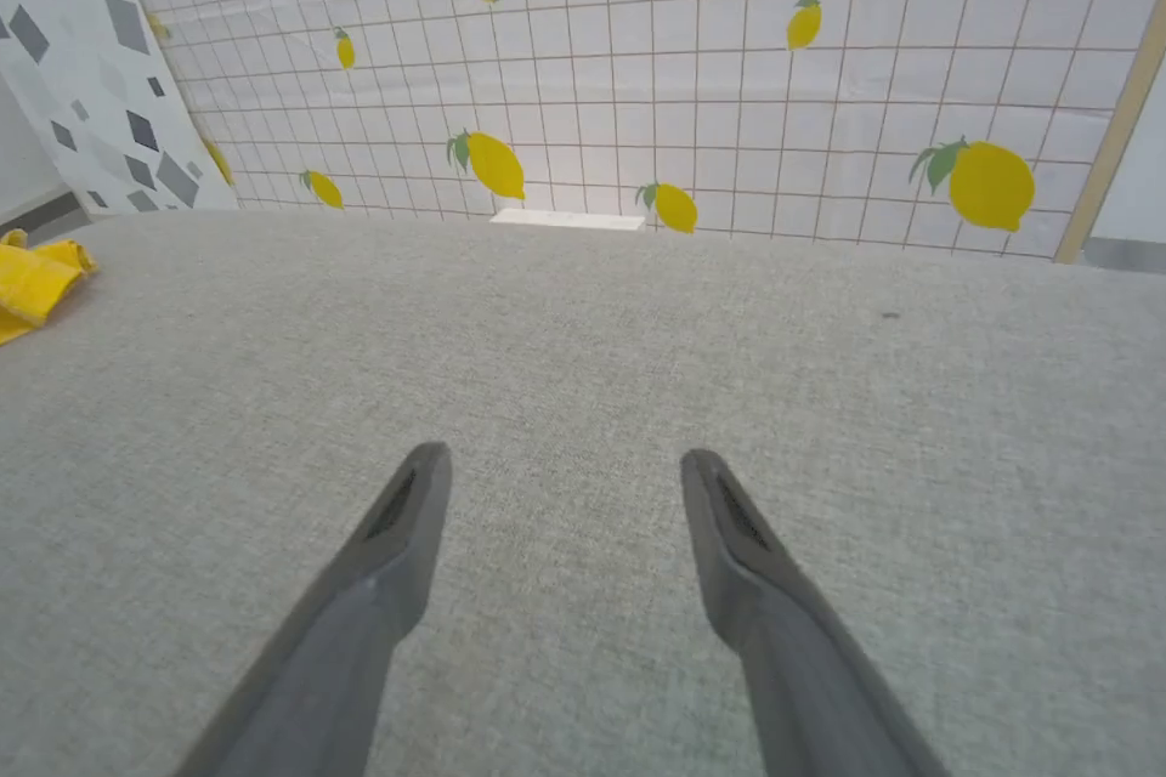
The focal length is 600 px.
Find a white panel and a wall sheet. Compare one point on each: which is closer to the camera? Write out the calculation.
White panel: pixel (92, 84), depth ≈ 107.4 cm
Wall sheet: pixel (737, 95), depth ≈ 66.0 cm
Comparison: 66.0 < 107.4
Answer: wall sheet
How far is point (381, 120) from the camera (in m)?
0.881
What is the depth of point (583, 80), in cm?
72.2
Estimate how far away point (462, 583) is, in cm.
13.0
